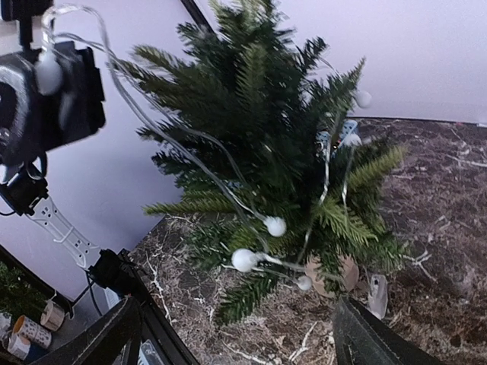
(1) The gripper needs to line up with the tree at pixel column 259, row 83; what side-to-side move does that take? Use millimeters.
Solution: 16 millimeters right
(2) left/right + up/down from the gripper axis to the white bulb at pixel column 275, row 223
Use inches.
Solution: 1.1 inches right, 1.1 inches down
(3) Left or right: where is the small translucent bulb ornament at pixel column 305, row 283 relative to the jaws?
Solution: Right
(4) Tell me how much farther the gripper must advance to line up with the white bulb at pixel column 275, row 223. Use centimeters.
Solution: 10.4 centimeters
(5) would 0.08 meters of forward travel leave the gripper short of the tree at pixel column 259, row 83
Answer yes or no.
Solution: Yes
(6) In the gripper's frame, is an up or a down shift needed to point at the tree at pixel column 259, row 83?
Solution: Up
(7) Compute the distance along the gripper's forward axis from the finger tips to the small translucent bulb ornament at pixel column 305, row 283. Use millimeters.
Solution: 114 millimeters
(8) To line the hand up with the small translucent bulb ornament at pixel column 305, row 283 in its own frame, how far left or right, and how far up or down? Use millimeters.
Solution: 69 millimeters right, 109 millimeters down
